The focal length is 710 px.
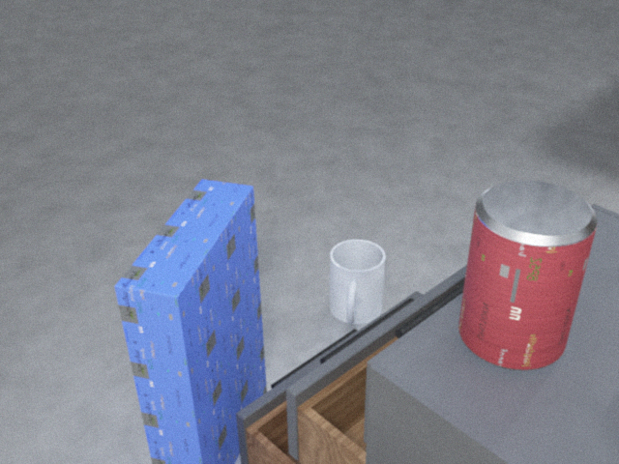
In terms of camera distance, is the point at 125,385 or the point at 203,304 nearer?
the point at 203,304

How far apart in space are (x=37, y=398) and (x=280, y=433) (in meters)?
0.317

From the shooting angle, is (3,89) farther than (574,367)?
Yes

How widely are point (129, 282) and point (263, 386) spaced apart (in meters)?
0.318

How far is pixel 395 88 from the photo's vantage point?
163.5cm

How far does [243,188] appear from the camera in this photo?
694 millimetres

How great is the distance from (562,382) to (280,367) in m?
0.477

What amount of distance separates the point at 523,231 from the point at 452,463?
0.517 ft

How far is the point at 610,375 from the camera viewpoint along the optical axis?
473 millimetres

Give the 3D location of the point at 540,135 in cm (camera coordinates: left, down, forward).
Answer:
(-46.4, -19.4, 142.4)

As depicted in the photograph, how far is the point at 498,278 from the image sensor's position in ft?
1.446

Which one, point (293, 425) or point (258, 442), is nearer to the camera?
point (293, 425)

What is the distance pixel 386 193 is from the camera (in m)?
1.244

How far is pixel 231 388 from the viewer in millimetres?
723

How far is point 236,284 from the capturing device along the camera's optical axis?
691 mm

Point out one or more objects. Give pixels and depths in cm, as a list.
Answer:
- can (524, 273): 42.9 cm
- box (196, 326): 60.5 cm
- mug (356, 283): 91.1 cm

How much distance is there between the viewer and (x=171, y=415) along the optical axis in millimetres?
641

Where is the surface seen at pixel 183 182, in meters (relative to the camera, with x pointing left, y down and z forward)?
(0.230, -0.091, 1.287)
